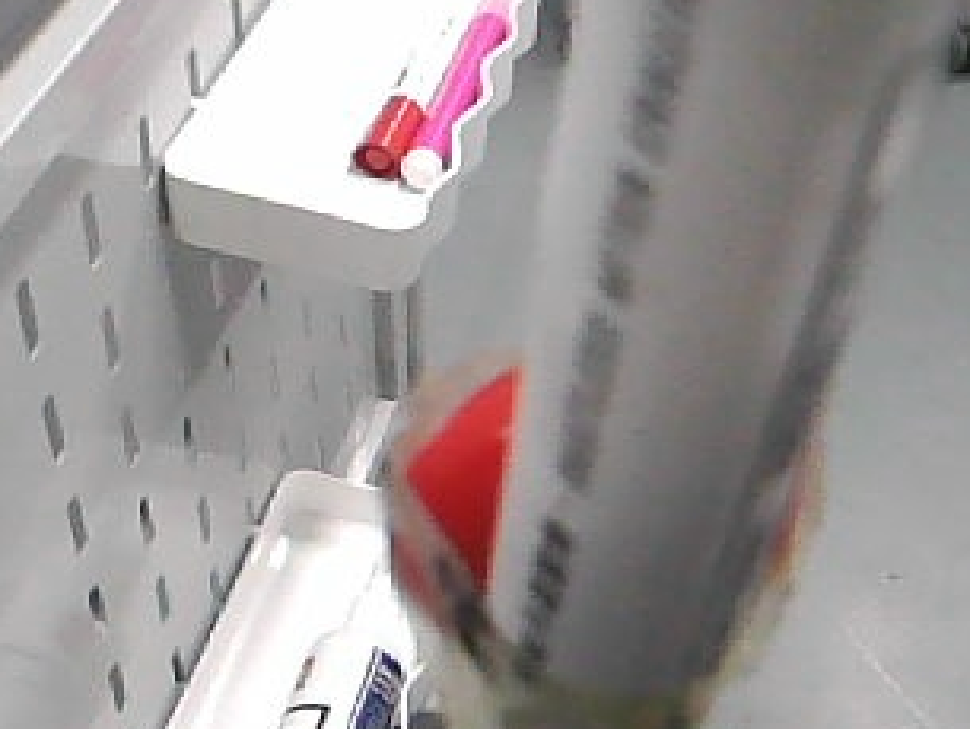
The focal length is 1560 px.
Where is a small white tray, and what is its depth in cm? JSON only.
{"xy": [262, 179], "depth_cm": 49.2}
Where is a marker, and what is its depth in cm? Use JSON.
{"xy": [389, 135], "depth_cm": 52.3}
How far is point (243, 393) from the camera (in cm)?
61.6
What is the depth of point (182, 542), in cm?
57.7
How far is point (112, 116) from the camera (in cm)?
44.5
